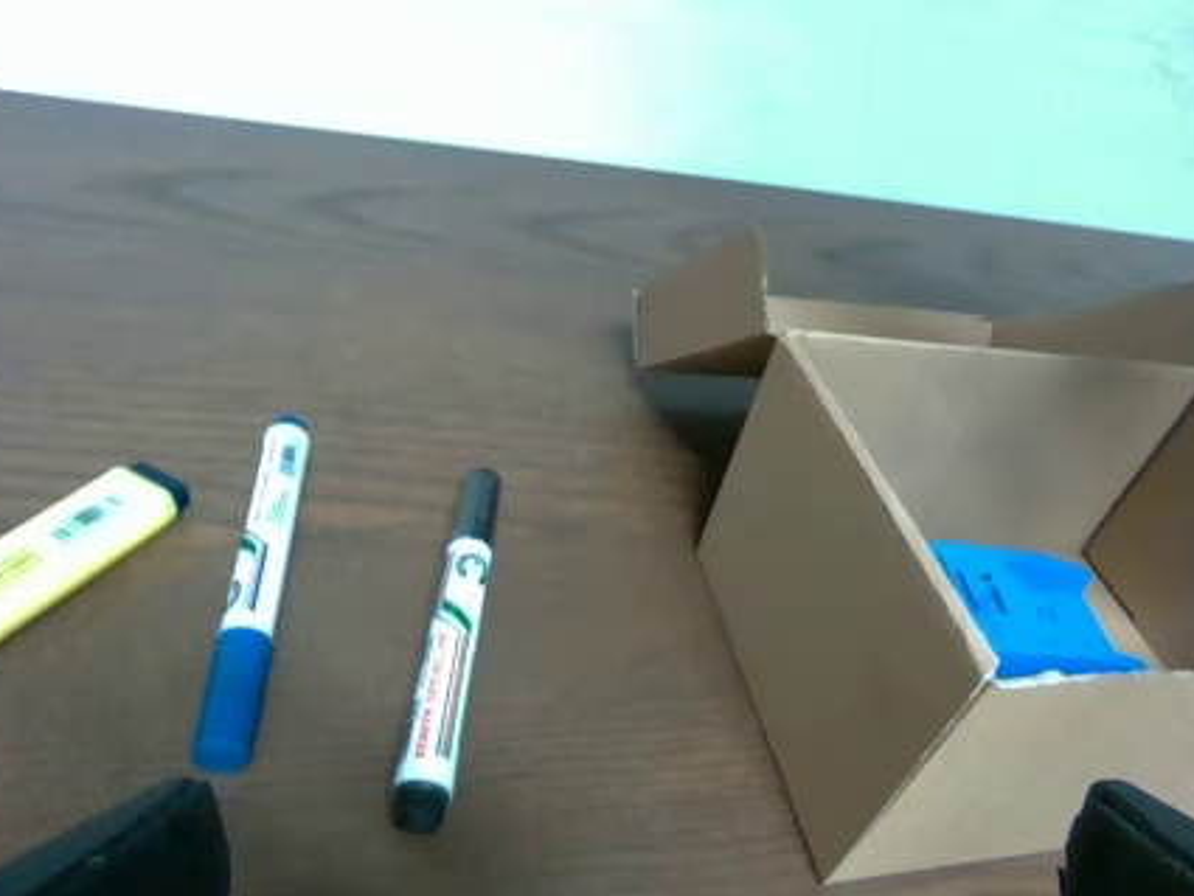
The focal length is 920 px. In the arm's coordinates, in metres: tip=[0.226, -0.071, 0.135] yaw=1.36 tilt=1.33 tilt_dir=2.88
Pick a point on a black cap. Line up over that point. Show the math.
Black cap: pixel (479, 501)
Spot straight below the gripper: below the picture
Gap right in the picture ~ -0.027 m
Gap up in the picture ~ 0.197 m
Picture right, in the arm's axes = (cos(yaw), sin(yaw)) = (cos(1.36), sin(1.36)) = (0.209, 0.978)
Picture up, in the arm's axes = (-sin(yaw), cos(yaw)) = (-0.978, 0.209)
Move = gap right * picture right + gap up * picture up = -0.027 * (0.209, 0.978) + 0.197 * (-0.978, 0.209) = (-0.198, 0.015) m
Goal = tip + move = (0.226, -0.071) + (-0.198, 0.015) = (0.028, -0.056) m
Distance to move = sqrt((-0.198)**2 + 0.015**2) = 0.199 m
Lined up already (within 0.02 m)? 0.199 >= 0.02, so no
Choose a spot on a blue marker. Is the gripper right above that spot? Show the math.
Blue marker: pixel (259, 565)
Spot straight below the gripper: below the picture
Gap right in the picture ~ -0.087 m
Gap up in the picture ~ 0.148 m
Picture right, in the arm's axes = (cos(yaw), sin(yaw)) = (cos(1.36), sin(1.36)) = (0.209, 0.978)
Picture up, in the arm's axes = (-sin(yaw), cos(yaw)) = (-0.978, 0.209)
Move = gap right * picture right + gap up * picture up = -0.087 * (0.209, 0.978) + 0.148 * (-0.978, 0.209) = (-0.163, -0.054) m
Goal = tip + move = (0.226, -0.071) + (-0.163, -0.054) = (0.063, -0.125) m
Distance to move = sqrt((-0.163)**2 + (-0.054)**2) = 0.172 m
Lined up (within 0.02 m)? 0.172 >= 0.02, so no
